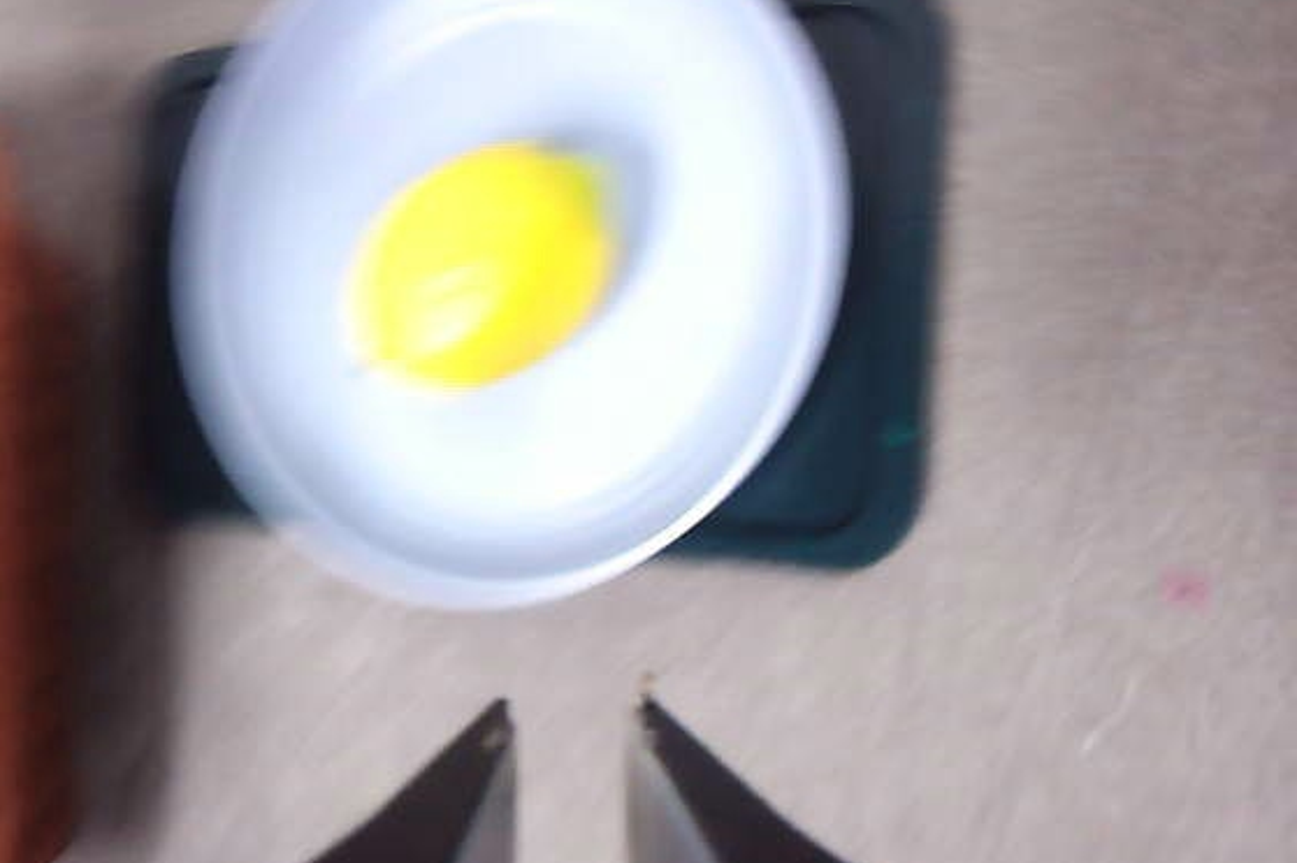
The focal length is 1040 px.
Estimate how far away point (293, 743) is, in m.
0.350
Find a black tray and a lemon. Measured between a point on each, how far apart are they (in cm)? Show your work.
Black tray: pixel (829, 497), depth ≈ 27.8 cm
Lemon: pixel (486, 260), depth ≈ 25.5 cm
Difference in the image plane ≈ 10.6 cm
Depth difference = 27.8 - 25.5 = 2.3 cm
Distance = sqrt(difference in the image plane^2 + depth difference^2) = sqrt(10.6^2 + 2.3^2) = 10.8 cm
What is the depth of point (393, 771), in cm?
33.6
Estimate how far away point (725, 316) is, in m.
0.283
